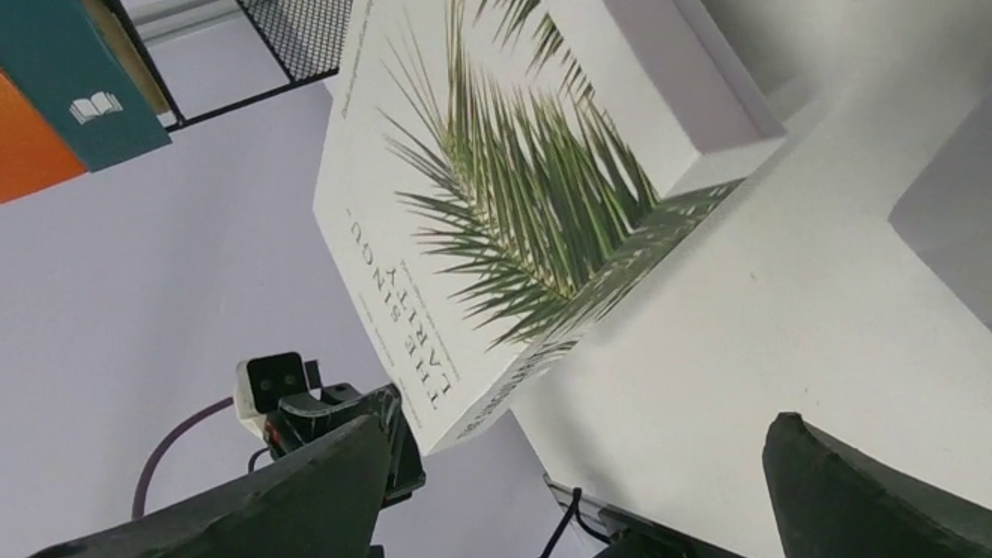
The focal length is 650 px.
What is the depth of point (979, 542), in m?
0.073
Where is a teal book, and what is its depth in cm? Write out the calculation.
Pixel: (23, 15)
Edges: (21, 92), (94, 27)
Size in pixels = √((94 - 21)² + (92 - 27)²) = 98 px
Physical size ≈ 4.3 cm
Distance = focal length · physical size / size in pixels = 650 · 4.3 / 98 = 28.5 cm
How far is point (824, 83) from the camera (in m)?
0.181
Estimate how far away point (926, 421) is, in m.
0.214
